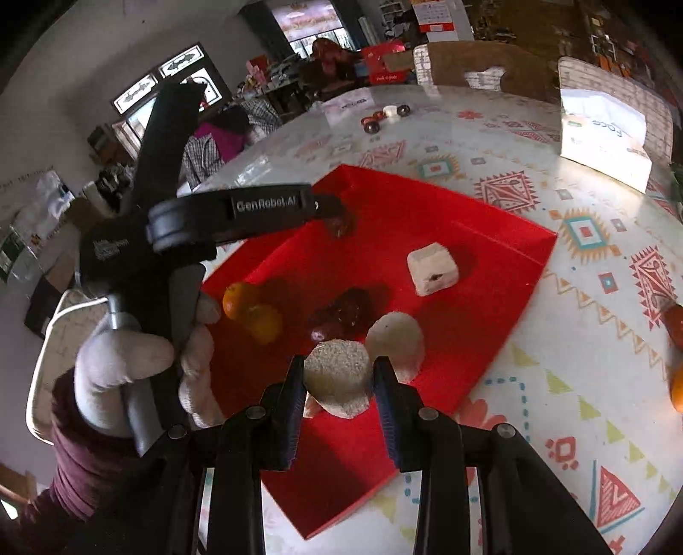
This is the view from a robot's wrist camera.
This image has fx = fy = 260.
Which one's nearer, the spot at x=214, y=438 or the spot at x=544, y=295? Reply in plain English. The spot at x=214, y=438 is nearer.
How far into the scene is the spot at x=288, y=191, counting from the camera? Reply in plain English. The camera is 11.1 centimeters from the spot at x=288, y=191.
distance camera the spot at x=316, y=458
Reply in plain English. It's 13.9 centimeters away.
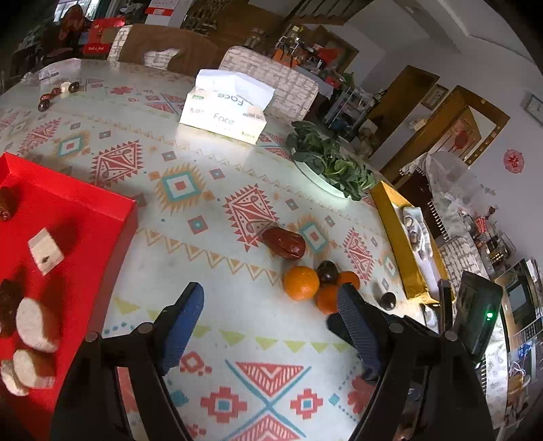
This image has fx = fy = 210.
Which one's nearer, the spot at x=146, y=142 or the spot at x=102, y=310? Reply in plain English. The spot at x=102, y=310 is nearer.
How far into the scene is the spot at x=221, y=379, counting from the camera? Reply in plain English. The camera is 13.0 centimeters from the spot at x=221, y=379.
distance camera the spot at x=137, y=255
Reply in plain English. It's 15.5 centimeters away.
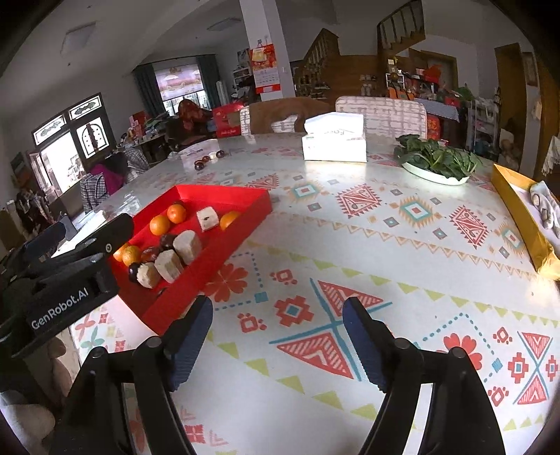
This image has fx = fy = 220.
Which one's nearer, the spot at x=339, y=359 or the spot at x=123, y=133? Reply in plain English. The spot at x=339, y=359 is nearer.
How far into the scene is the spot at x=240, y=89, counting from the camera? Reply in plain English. The camera is 249.3 centimeters from the spot at x=240, y=89.
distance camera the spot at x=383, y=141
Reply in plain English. It's 53.5 centimeters away.
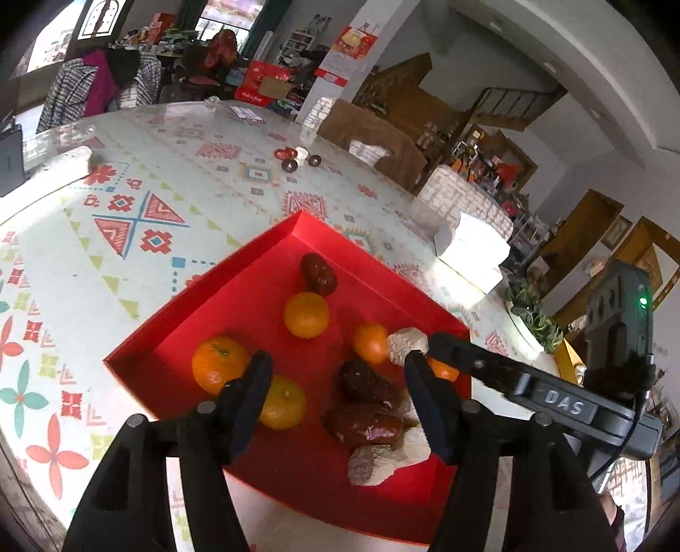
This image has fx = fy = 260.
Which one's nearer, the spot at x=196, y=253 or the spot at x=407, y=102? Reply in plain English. The spot at x=196, y=253 is nearer.
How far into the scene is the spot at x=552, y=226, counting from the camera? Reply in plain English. The camera is 301.4 centimeters from the spot at x=552, y=226.
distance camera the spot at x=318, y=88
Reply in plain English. It's 204.2 centimeters away.
